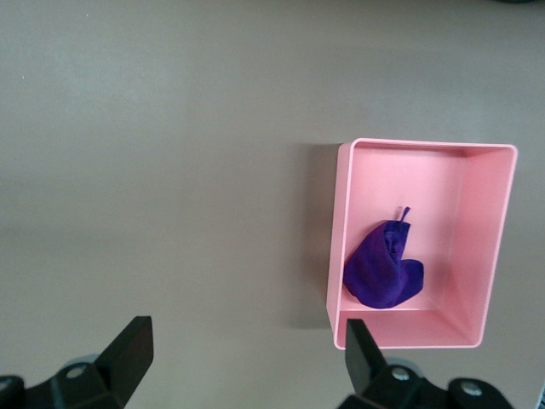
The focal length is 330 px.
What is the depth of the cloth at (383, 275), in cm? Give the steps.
True size ≈ 13.3 cm
Endpoints: (370, 233), (393, 306)
Apparent size = √((393 - 370)² + (306 - 233)²) = 77 px
Depth = focal length · true size / apparent size = 330 · 13.3 / 77 = 57.0 cm
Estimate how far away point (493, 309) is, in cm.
62.5
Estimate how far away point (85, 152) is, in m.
0.518
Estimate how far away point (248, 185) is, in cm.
54.5
